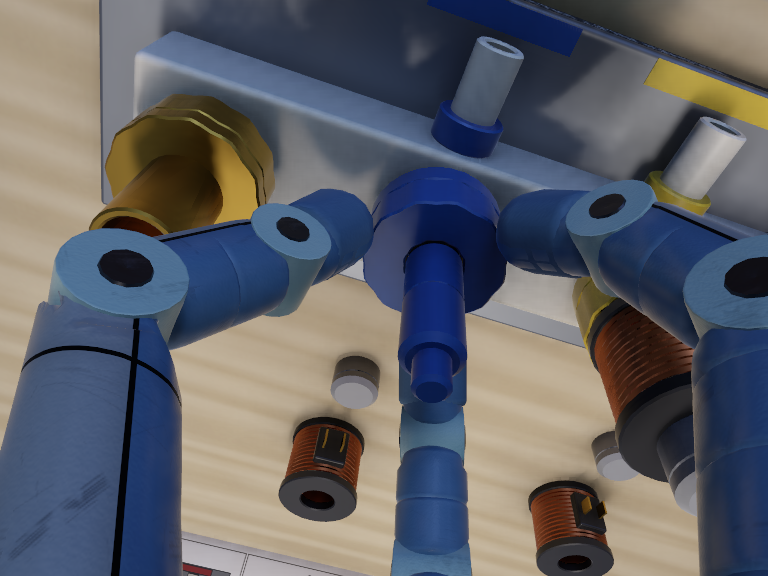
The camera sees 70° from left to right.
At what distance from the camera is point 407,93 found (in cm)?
15.5

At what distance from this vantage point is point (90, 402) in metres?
0.061

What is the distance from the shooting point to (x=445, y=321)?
0.359 feet

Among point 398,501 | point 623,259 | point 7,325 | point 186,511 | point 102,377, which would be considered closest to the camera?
point 102,377

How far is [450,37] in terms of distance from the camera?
0.145 m

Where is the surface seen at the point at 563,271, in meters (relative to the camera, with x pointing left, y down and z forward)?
(-0.037, -0.003, 0.113)

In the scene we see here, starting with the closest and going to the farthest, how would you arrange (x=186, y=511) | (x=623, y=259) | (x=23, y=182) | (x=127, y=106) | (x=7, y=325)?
(x=623, y=259) → (x=127, y=106) → (x=23, y=182) → (x=7, y=325) → (x=186, y=511)

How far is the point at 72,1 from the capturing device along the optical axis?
157 mm

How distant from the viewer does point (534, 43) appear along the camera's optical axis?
0.473 ft

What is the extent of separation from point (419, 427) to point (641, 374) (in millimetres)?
53

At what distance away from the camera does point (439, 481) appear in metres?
0.131

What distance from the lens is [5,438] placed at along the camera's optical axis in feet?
0.200

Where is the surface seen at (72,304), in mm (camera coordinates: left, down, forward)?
(40, 2, 71)

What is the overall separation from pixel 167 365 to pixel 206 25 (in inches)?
4.47

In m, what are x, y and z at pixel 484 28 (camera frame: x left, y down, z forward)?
(-0.026, -0.068, 0.143)

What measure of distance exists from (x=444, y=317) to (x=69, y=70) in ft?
0.472

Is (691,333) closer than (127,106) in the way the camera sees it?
Yes

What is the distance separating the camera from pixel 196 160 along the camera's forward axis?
123mm

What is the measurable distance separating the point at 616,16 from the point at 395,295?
0.096 metres

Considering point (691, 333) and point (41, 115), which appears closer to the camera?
point (691, 333)

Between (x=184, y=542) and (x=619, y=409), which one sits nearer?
(x=619, y=409)

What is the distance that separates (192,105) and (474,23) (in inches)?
2.94

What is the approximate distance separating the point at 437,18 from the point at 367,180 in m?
0.045
